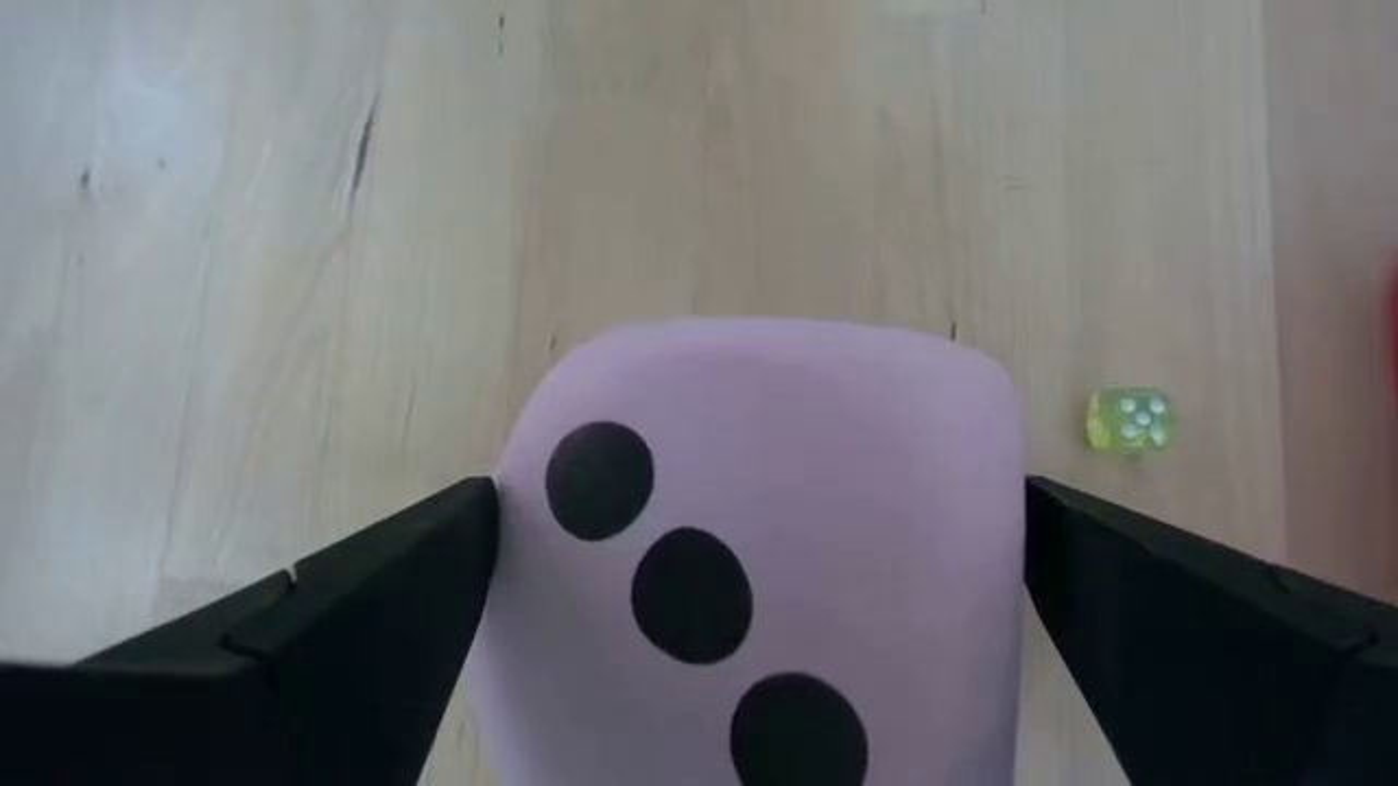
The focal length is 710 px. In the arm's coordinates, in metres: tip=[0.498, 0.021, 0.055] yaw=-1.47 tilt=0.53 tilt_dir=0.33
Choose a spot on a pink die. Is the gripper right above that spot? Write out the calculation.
Pink die: at (750, 629)
Spot straight below the gripper: (765, 508)
Offset right in the image ~ -0.002 m
Offset up in the image ~ -0.016 m
Image right, in the arm's axes = (cos(yaw), sin(yaw)) = (cos(-1.47), sin(-1.47)) = (0.101, -0.995)
Image up, in the arm's axes = (-sin(yaw), cos(yaw)) = (0.995, 0.101)
Move = offset right * image right + offset up * image up = -0.002 * (0.101, -0.995) + (-0.016) * (0.995, 0.101) = (-0.016, 0.000) m
New position = tip + move = (0.498, 0.021) + (-0.016, 0.000) = (0.482, 0.021) m
Length of the move = sqrt((-0.016)**2 + 0.000**2) = 0.016 m
Lined up (within 0.02 m)? 0.016 < 0.02, so yes
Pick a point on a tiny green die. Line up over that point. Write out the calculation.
Tiny green die: at (1128, 411)
Spot straight below the gripper: (765, 508)
Offset right in the image ~ 0.082 m
Offset up in the image ~ 0.022 m
Image right, in the arm's axes = (cos(yaw), sin(yaw)) = (cos(-1.47), sin(-1.47)) = (0.101, -0.995)
Image up, in the arm's axes = (-sin(yaw), cos(yaw)) = (0.995, 0.101)
Move = offset right * image right + offset up * image up = 0.082 * (0.101, -0.995) + 0.022 * (0.995, 0.101) = (0.030, -0.079) m
New position = tip + move = (0.498, 0.021) + (0.030, -0.079) = (0.528, -0.058) m
Length of the move = sqrt(0.030**2 + (-0.079)**2) = 0.085 m
Already lined up (within 0.02 m)? 0.085 >= 0.02, so no
